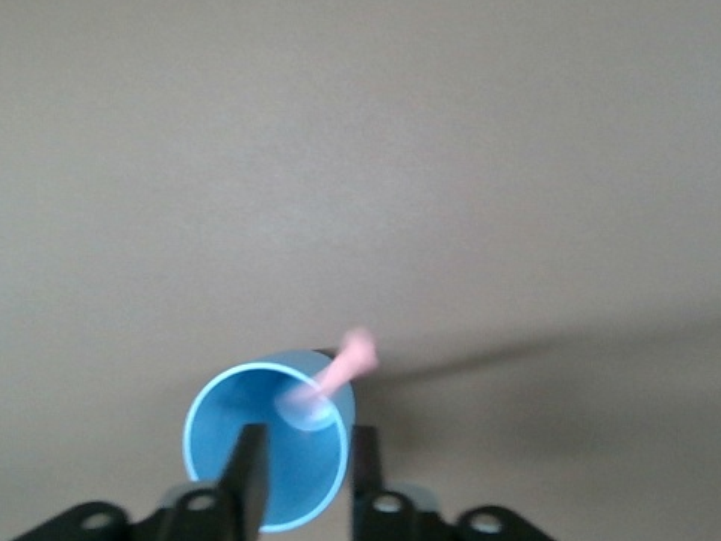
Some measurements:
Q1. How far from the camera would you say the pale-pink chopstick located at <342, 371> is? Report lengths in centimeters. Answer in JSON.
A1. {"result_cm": 36.2}

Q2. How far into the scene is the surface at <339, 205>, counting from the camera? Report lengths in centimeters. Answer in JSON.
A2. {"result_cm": 36.8}

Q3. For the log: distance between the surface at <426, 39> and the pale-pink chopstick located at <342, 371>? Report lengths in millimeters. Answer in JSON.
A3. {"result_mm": 214}

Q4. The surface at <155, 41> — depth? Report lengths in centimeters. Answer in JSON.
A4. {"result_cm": 37.9}

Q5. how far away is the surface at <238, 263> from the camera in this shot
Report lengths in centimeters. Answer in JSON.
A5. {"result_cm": 37.7}

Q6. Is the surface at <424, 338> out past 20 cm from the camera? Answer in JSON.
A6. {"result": true}

